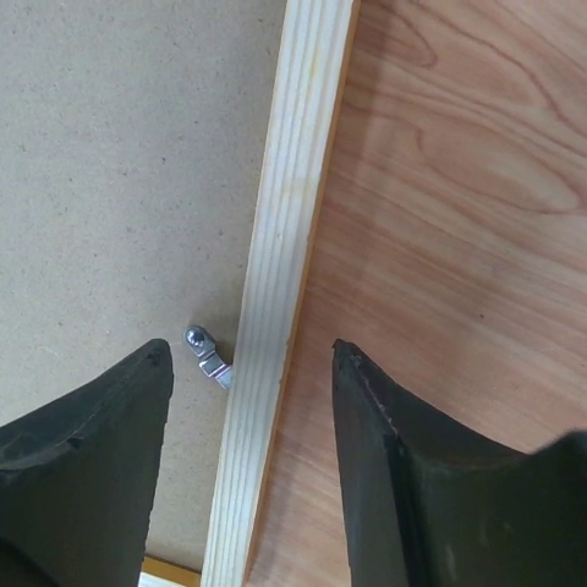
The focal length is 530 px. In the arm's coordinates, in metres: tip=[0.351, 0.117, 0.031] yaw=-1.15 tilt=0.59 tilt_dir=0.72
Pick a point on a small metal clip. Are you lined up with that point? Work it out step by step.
Small metal clip: pixel (201, 341)
Spot straight below the gripper: (252, 340)
Error right in the picture ≈ -0.017 m
Error up in the picture ≈ -0.003 m
Picture right, in the arm's axes = (cos(yaw), sin(yaw)) = (cos(-1.15), sin(-1.15)) = (0.408, -0.913)
Picture up, in the arm's axes = (-sin(yaw), cos(yaw)) = (0.913, 0.408)
Move = error right × picture right + error up × picture up = -0.017 × (0.408, -0.913) + (-0.003) × (0.913, 0.408) = (-0.010, 0.014) m
New position = tip + move = (0.351, 0.117) + (-0.010, 0.014) = (0.341, 0.131) m
Distance to move = √((-0.010)² + 0.014²) = 0.017 m
Lined up (within 0.02 m)? 0.017 < 0.02, so yes
